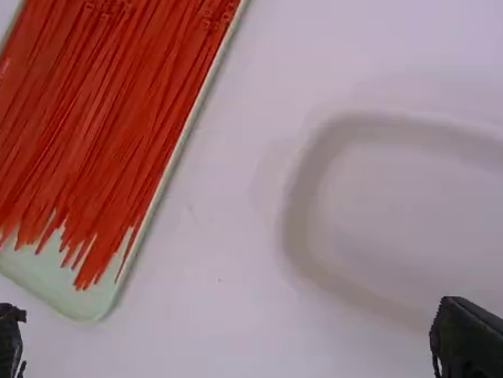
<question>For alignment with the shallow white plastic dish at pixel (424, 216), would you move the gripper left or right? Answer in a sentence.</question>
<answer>Compared with the jaws, the shallow white plastic dish at pixel (424, 216) is off to the right.</answer>
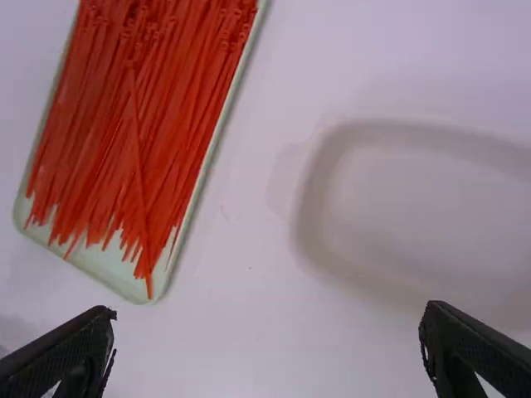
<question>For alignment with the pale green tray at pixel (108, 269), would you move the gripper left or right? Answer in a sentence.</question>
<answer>Compared with the jaws, the pale green tray at pixel (108, 269) is off to the left.</answer>
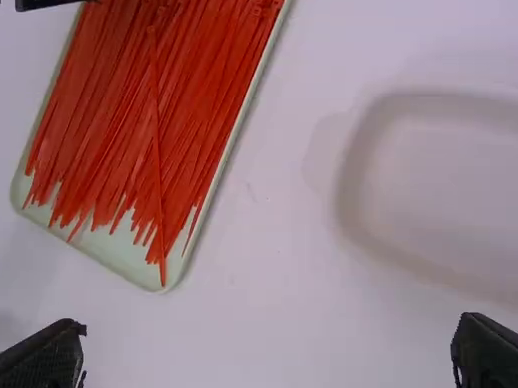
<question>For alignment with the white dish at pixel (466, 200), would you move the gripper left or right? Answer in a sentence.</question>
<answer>Compared with the jaws, the white dish at pixel (466, 200) is off to the right.</answer>
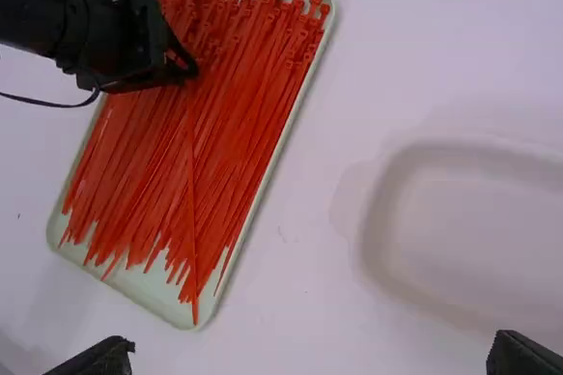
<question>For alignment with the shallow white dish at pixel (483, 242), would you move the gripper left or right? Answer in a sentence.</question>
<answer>Compared with the jaws, the shallow white dish at pixel (483, 242) is off to the right.</answer>
